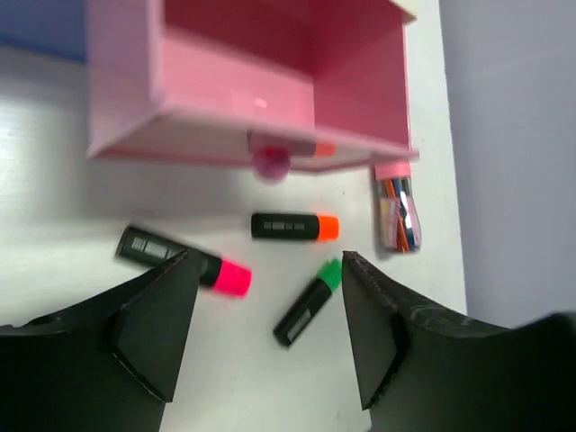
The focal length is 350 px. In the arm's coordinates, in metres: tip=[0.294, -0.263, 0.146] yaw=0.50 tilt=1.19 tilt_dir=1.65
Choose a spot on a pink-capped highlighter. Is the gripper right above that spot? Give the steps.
Pink-capped highlighter: pixel (151, 247)
Where the gripper would land: (143, 260)
Offset right in the image ≈ 0.004 m
Offset up in the image ≈ 0.009 m
Image right, in the arm's axes = (cos(yaw), sin(yaw)) = (cos(0.50), sin(0.50)) = (0.878, 0.479)
Image up, in the arm's axes = (-sin(yaw), cos(yaw)) = (-0.479, 0.878)
Move = offset right × image right + offset up × image up = 0.004 × (0.878, 0.479) + 0.009 × (-0.479, 0.878) = (-0.001, 0.010) m
Target = tip + move = (0.294, -0.263) + (-0.001, 0.010) = (0.293, -0.253) m
Length of the move = √((-0.001)² + 0.010²) = 0.010 m
Lined up (within 0.02 m)? 0.010 < 0.02, so yes
